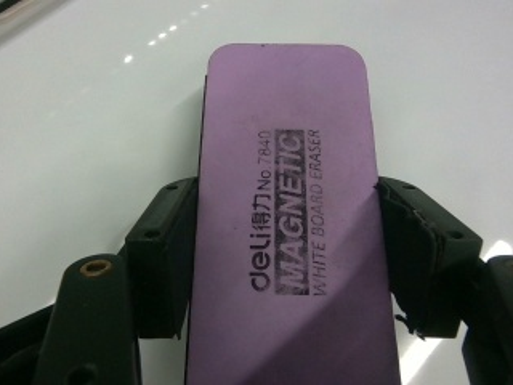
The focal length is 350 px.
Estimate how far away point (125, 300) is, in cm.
5.5
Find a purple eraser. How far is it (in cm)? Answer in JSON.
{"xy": [292, 324], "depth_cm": 7.8}
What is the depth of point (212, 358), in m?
0.075
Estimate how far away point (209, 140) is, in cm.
9.3
